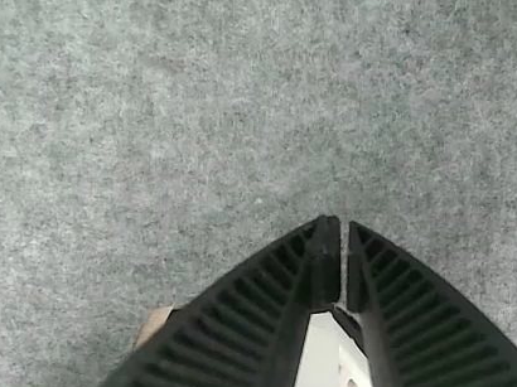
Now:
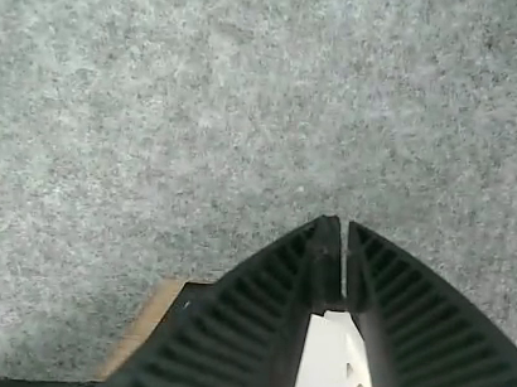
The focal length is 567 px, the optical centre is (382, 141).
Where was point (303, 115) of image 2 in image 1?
[246, 130]
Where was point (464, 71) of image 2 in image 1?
[388, 60]
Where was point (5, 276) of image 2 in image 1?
[2, 332]
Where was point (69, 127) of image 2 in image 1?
[34, 181]
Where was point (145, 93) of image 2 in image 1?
[97, 136]
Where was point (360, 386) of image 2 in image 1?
[351, 381]
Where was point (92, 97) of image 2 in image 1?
[49, 149]
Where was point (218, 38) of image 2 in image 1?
[152, 72]
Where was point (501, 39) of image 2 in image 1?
[416, 24]
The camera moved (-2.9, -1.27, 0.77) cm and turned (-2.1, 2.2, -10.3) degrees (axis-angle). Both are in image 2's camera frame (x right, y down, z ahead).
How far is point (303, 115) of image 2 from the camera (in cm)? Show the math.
Same point in image 1: (246, 130)
Lens distortion: small
Corrected for the turn = (246, 130) rotated by (2.1, -2.2, 10.3) degrees = (229, 83)
Parallax in x = 229 − 303 = -74 px
Pixels from centre = 229 − 382 = -153 px
Depth = (focal length × move right − pixels from centre × move ahead) ÷ parallax = (567 × (-2.9) − (-153) × 0.77) ÷ (-74) = (-1644.3 − (-117.81)) ÷ (-74) = -1526.49 ÷ (-74) = 20.6 cm
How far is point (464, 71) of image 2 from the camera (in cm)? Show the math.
Same point in image 1: (388, 60)
Lens distortion: small
Corrected for the turn = (388, 60) rotated by (2.1, -2.2, 10.3) degrees = (383, 39)
Parallax in x = 383 − 464 = -81 px
Pixels from centre = 383 − 382 = 1 px
Depth = (focal length × move right − pixels from centre × move ahead) ÷ parallax = (567 × (-2.9) − 1 × 0.77) ÷ (-81) = (-1644.3 − 0.77) ÷ (-81) = -1645.07 ÷ (-81) = 20.3 cm
